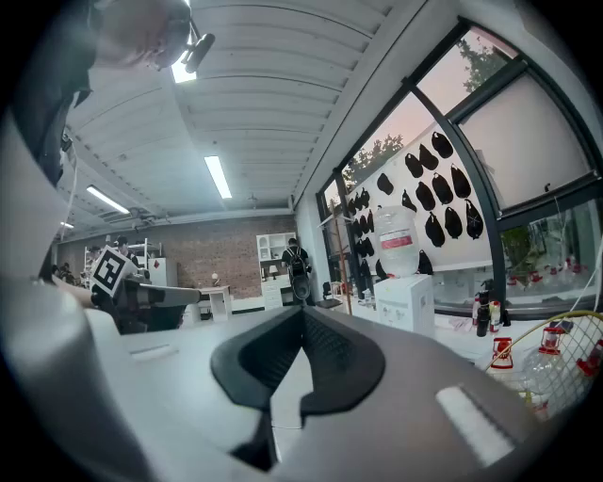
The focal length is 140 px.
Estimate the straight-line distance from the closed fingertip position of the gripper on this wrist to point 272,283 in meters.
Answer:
3.235

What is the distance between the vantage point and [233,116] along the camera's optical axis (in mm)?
1311

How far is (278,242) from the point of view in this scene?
3.647 metres

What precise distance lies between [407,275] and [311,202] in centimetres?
267.0

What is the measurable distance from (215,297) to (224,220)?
1.994 m

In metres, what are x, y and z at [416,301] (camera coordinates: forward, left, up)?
(0.651, -0.643, -0.356)

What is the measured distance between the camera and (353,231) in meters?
2.126

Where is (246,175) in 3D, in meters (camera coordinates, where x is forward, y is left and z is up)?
(2.523, 1.144, 1.261)

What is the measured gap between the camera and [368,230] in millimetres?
1827

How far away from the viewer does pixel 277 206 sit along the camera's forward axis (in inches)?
158.13

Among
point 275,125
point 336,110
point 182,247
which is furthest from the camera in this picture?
point 182,247

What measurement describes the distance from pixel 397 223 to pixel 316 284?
2.503m

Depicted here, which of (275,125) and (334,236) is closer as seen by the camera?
(275,125)

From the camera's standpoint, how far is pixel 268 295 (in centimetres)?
298.0

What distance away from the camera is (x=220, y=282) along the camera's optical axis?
128.10 inches

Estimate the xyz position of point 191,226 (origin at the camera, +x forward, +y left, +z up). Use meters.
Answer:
(3.290, 3.112, 0.369)

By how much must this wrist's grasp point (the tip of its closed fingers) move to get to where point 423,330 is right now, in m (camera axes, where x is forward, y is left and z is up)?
(0.526, -0.742, -0.513)

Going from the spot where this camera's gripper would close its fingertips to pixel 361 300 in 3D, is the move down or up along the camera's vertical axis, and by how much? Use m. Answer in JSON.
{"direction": "down", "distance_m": 0.813}

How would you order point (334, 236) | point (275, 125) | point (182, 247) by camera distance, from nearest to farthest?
1. point (275, 125)
2. point (334, 236)
3. point (182, 247)

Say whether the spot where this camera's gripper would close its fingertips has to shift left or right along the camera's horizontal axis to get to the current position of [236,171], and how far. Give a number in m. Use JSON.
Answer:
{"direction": "left", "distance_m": 1.257}

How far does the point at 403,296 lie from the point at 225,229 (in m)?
3.979

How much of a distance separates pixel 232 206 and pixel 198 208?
0.906 m

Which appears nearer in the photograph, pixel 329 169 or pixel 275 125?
pixel 275 125

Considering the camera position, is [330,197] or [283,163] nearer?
[283,163]

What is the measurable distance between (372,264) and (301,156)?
7.006 feet

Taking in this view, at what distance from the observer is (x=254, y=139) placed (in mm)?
1768

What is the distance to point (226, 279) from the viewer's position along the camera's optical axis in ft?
10.881
